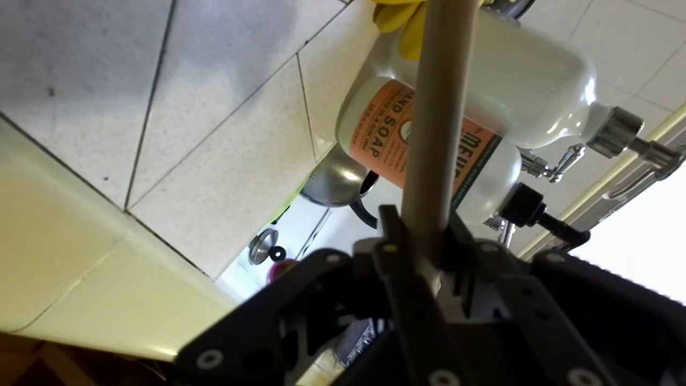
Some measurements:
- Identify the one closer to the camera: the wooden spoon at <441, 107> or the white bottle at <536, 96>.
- the wooden spoon
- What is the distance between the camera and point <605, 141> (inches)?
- 10.4 in
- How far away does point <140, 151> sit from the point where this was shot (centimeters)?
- 14.9 cm
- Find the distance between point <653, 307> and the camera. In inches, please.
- 3.9 in
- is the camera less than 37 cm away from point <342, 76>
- yes
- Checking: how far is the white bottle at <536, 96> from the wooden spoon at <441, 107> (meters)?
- 0.155 m
